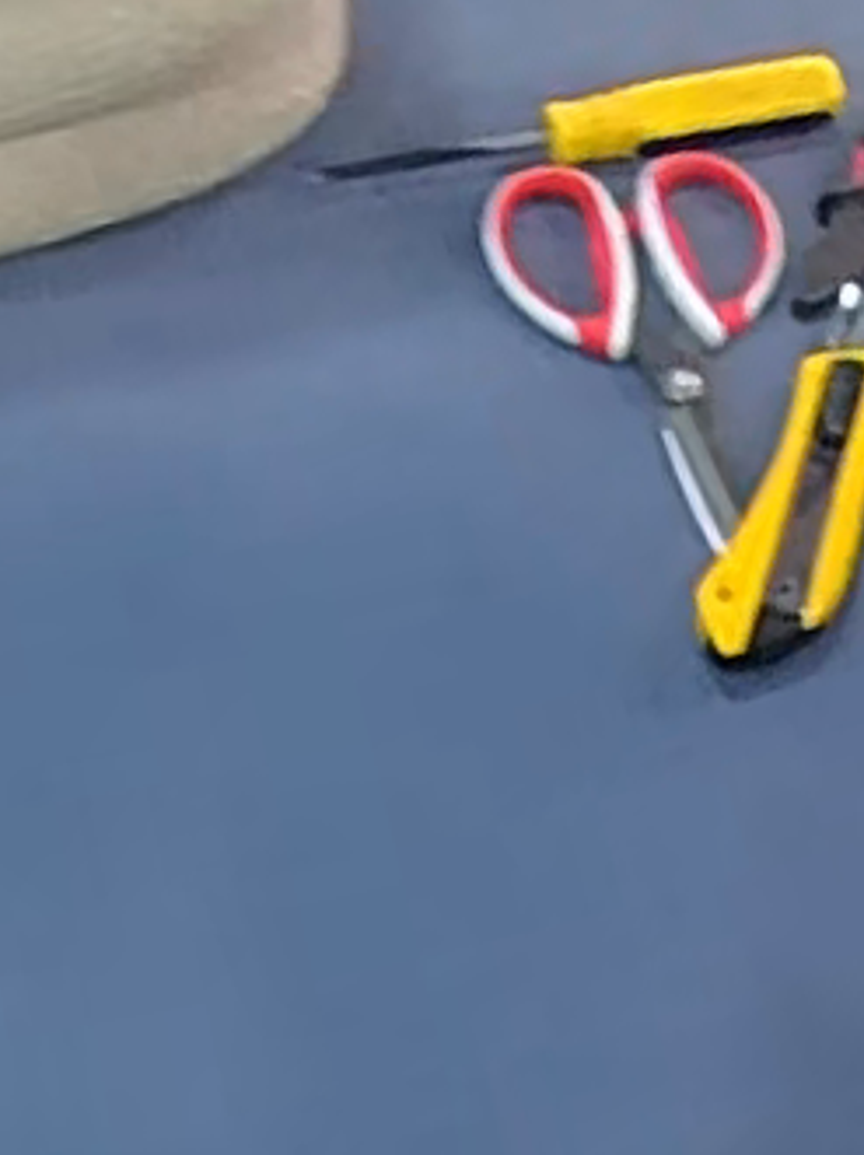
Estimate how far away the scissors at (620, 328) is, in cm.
68.1
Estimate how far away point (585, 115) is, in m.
0.738
